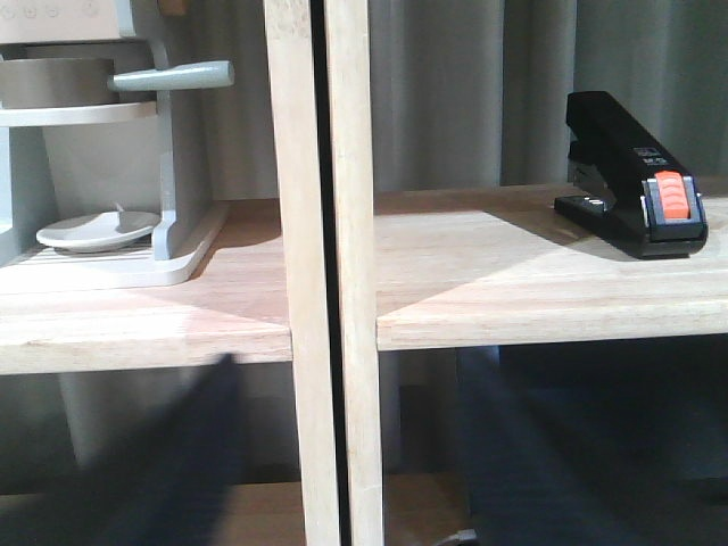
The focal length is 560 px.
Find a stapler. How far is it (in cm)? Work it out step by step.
Pixel: (634, 189)
Edge pixels: (600, 235), (654, 138)
Size in the image = √((654 − 600)² + (235 − 138)²) = 111 px
True size ≈ 7.0 cm
Depth = focal length × true size ÷ size in the image = 560 × 7.0 ÷ 111 = 35.3 cm
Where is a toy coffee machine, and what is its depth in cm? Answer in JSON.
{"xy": [102, 138], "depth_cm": 42.2}
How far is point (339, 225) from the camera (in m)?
0.246
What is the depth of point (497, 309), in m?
0.273
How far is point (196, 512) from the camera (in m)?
0.086
